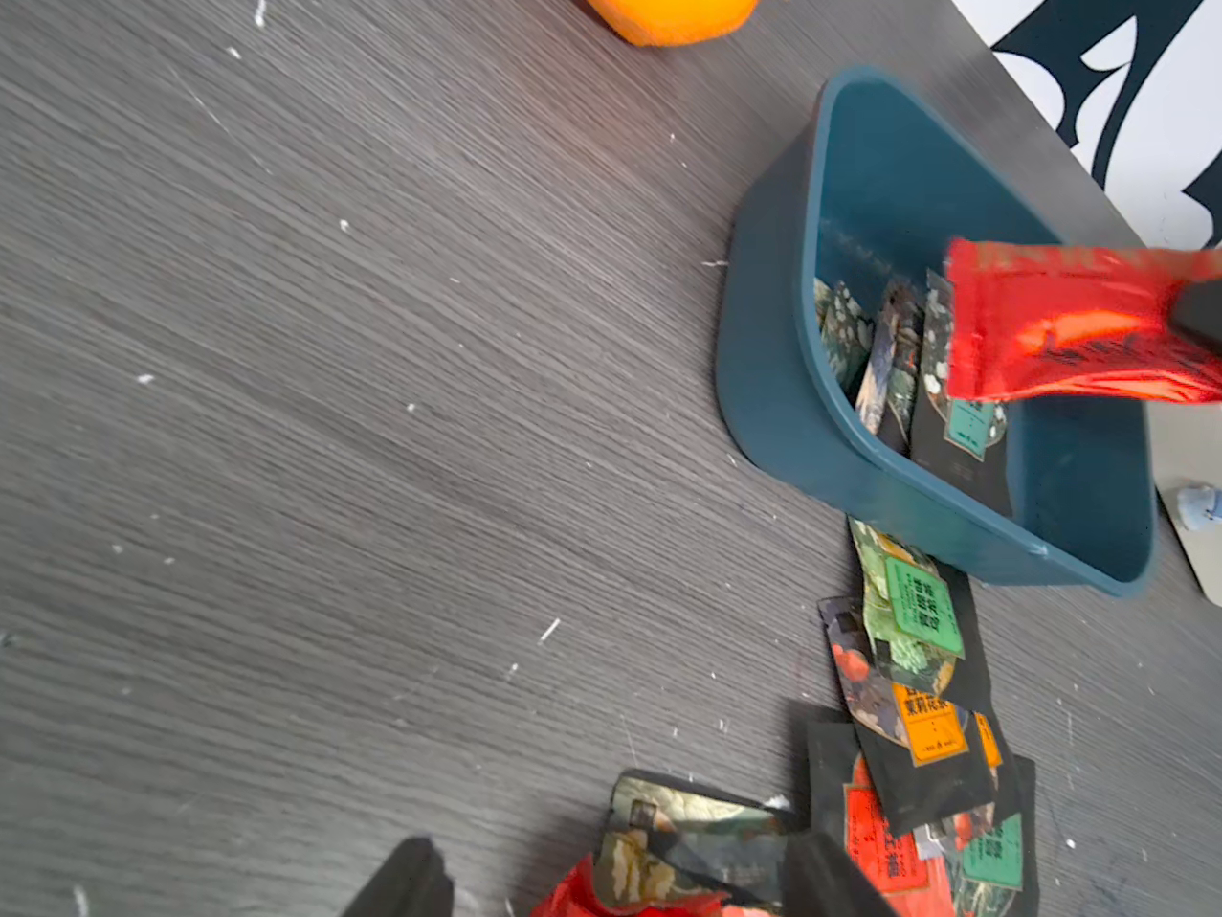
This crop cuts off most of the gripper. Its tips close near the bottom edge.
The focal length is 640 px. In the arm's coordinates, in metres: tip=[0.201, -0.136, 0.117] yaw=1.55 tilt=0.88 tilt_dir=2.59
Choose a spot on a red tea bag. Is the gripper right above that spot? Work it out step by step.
Red tea bag: pixel (1061, 326)
Going straight down, the gripper lands at: (404, 794)
Offset right in the image ≈ 0.172 m
Offset up in the image ≈ 0.134 m
Image right, in the arm's axes = (cos(yaw), sin(yaw)) = (cos(1.55), sin(1.55)) = (0.021, 1.000)
Image up, in the arm's axes = (-sin(yaw), cos(yaw)) = (-1.000, 0.021)
Move = offset right × image right + offset up × image up = 0.172 × (0.021, 1.000) + 0.134 × (-1.000, 0.021) = (-0.130, 0.175) m
Goal = tip + move = (0.201, -0.136) + (-0.130, 0.175) = (0.071, 0.039) m
Distance to move = √((-0.130)² + 0.175²) = 0.218 m
Lined up (within 0.02 m)? 0.218 ≥ 0.02, so no
